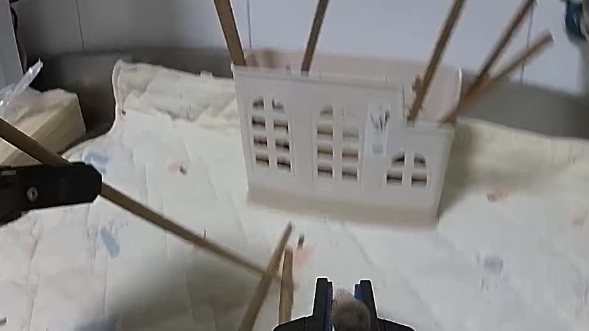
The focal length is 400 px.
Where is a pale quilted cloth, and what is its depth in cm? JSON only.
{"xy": [80, 307], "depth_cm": 27.6}
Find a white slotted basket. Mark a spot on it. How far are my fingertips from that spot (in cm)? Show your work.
Where the fingertips would meet: pixel (340, 302), depth ≈ 12.9 cm
White slotted basket: pixel (330, 141), depth ≈ 33.8 cm
Forward = object depth − fingertip depth = 33.8 − 12.9 = 20.9 cm
Right of the fingertips ≈ -0.7 cm
Down from the fingertips ≈ -8.0 cm
Distance = √(forward² + right² + down²) = √(20.9² + (-0.7)² + (-8.0)²) = 22.4 cm
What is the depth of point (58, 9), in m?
0.514
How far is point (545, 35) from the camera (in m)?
0.373
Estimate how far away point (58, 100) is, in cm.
51.0
